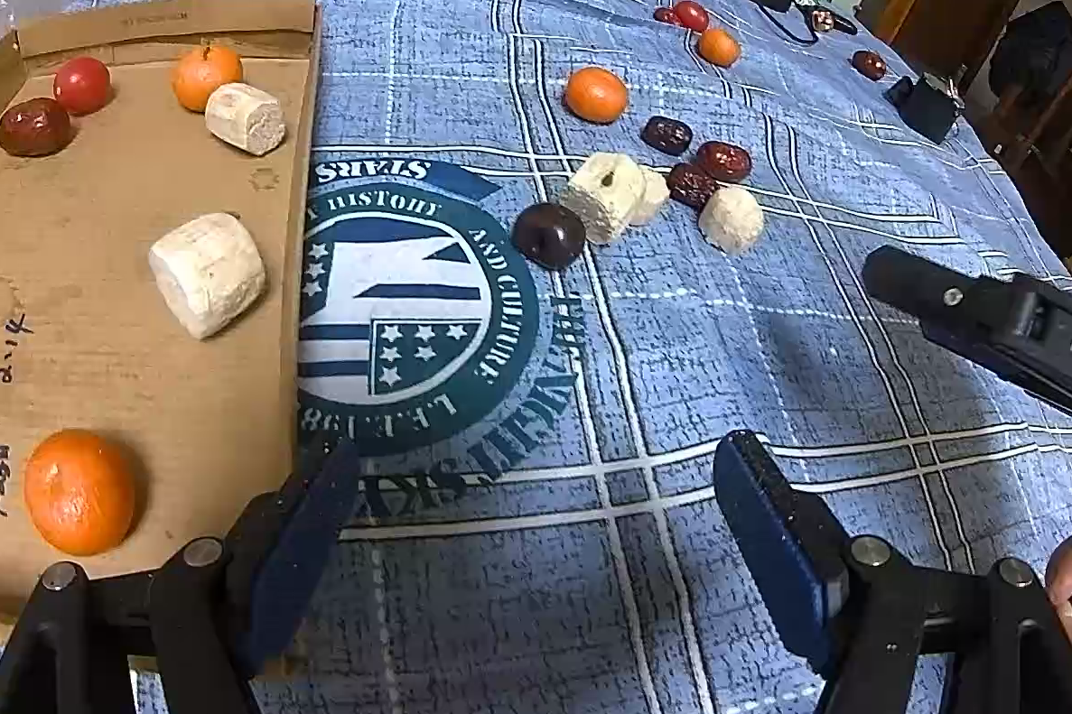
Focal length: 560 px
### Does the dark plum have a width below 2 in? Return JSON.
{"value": true}

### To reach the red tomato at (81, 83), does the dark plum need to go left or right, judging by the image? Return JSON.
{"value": "left"}

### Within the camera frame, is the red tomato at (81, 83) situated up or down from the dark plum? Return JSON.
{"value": "up"}

